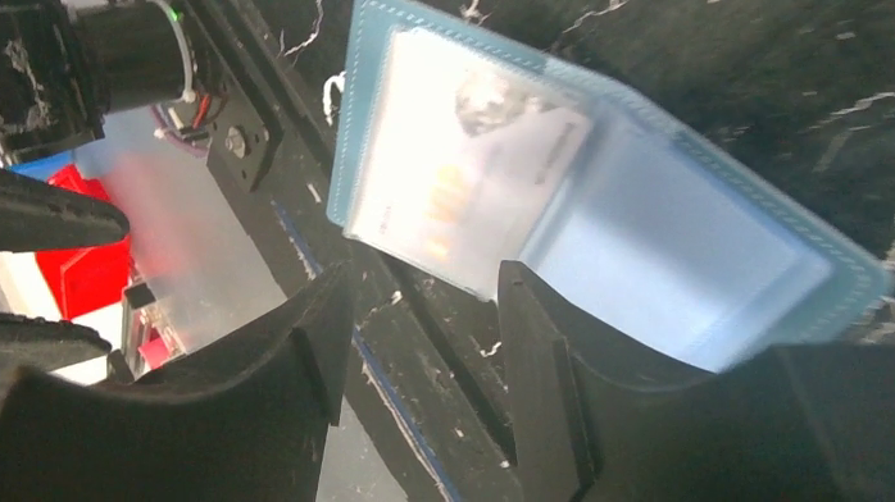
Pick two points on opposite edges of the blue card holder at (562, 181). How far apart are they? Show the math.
Real size: about 15.5 cm
Opposite edges: (341, 107), (861, 312)
Apparent size = sqrt((861 - 341)^2 + (312 - 107)^2) = 559 px
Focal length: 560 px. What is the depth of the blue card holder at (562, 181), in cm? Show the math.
Depth = focal length * real size / apparent size = 560 * 15.5 / 559 = 15.5 cm
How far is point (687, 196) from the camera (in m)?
0.145
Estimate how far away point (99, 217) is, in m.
0.147
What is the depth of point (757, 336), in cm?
14.3
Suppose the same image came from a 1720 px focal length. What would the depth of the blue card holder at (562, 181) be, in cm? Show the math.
Depth = focal length * real size / apparent size = 1720 * 15.5 / 559 = 47.7 cm
